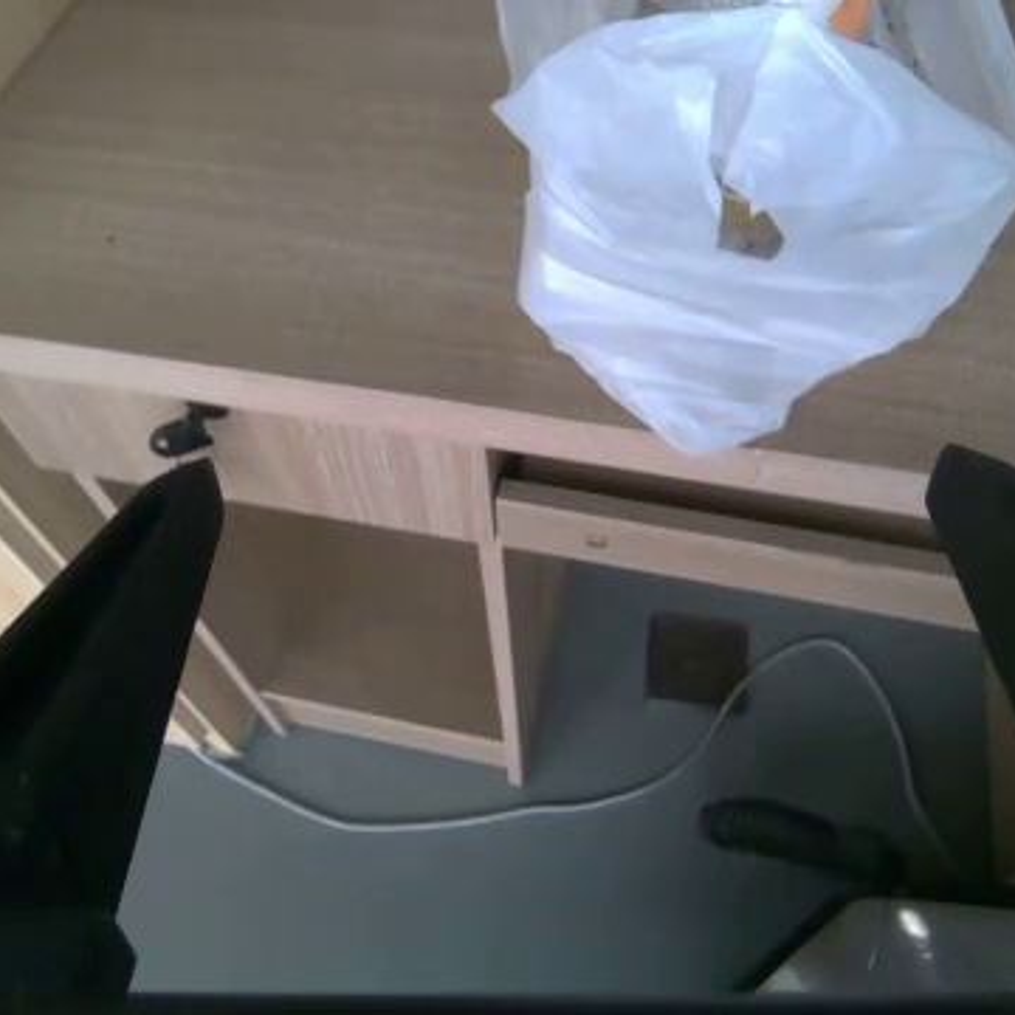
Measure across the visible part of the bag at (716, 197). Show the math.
Real span ≈ 15.9 cm
Endpoints: (539, 63), (906, 340)
Span in the image = √((906 − 539)² + (340 − 63)²) = 460 px
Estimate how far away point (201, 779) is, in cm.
102.2
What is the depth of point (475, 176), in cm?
46.8
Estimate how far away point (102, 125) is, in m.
0.491
